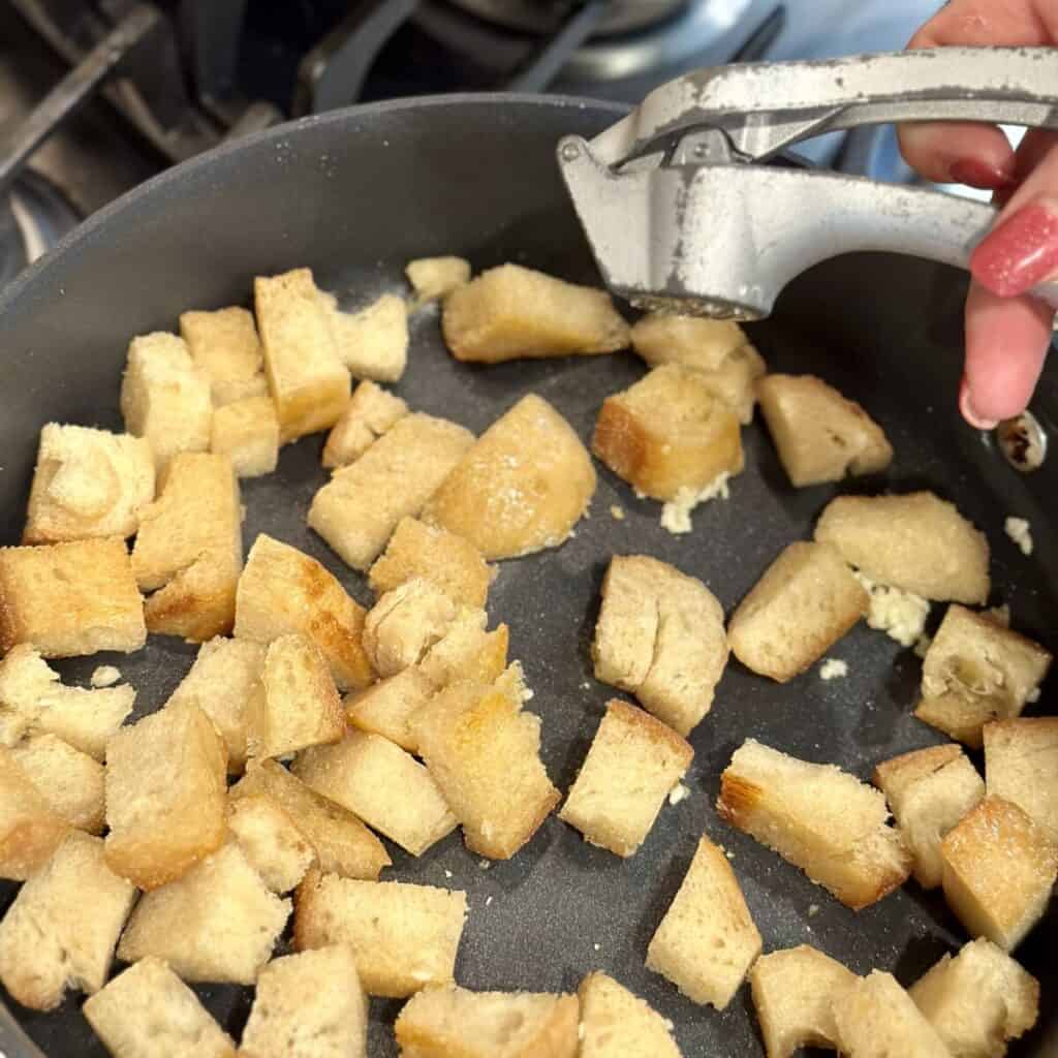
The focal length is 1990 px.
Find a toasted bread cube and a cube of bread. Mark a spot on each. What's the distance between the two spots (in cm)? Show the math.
Toasted bread cube: at (816, 821), depth ~ 36.1 cm
Cube of bread: at (165, 796), depth ~ 33.9 cm
Difference in the image plane ~ 11.4 cm
Depth difference = 36.1 - 33.9 = 2.2 cm
Total distance = sqrt(difference in the image plane**2 + depth difference**2) = sqrt(11.4**2 + 2.2**2) = 11.6 cm
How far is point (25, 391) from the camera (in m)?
0.375
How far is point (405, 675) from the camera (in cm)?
36.5
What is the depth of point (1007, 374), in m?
0.355
